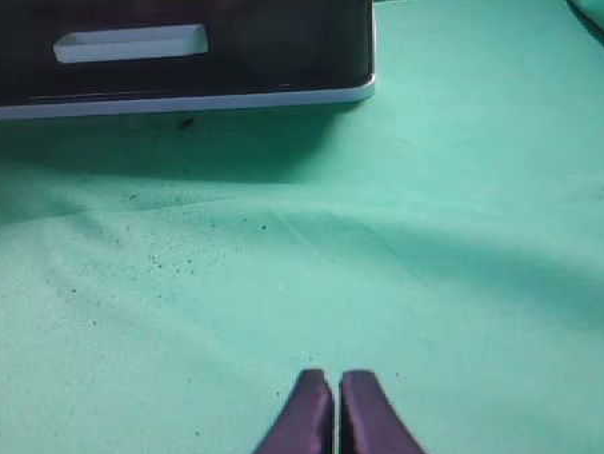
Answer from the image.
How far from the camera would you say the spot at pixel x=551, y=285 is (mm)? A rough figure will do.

293

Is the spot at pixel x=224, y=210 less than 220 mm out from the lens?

nope

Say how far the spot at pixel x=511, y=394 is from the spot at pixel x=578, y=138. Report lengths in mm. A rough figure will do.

204

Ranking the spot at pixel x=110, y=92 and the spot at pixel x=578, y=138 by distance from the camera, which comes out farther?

spot at pixel x=110, y=92

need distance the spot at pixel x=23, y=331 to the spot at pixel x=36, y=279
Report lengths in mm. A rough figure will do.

38

